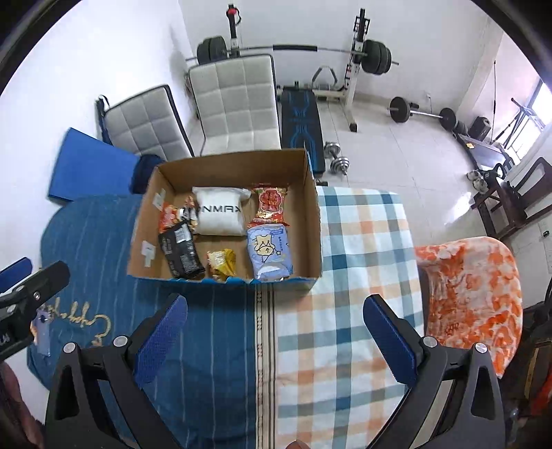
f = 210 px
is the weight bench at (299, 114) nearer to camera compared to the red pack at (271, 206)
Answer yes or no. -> No
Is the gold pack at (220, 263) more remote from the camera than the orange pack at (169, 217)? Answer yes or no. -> No
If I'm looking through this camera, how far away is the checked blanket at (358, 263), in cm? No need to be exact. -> 41
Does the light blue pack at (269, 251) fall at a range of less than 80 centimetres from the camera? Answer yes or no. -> Yes
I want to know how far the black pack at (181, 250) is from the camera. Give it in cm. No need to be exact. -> 40
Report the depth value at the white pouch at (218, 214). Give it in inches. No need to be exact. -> 16
